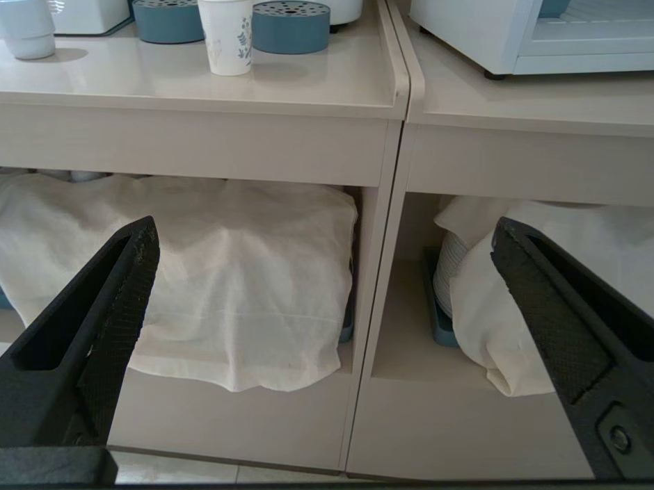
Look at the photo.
In camera coordinates, the surface at (413, 140) has a depth of 525 millimetres.
From the lens, the surface at (20, 106) is about 509 millimetres away.
A string stretched from the surface at (419, 281) to the surface at (122, 165) would measure 651 millimetres.
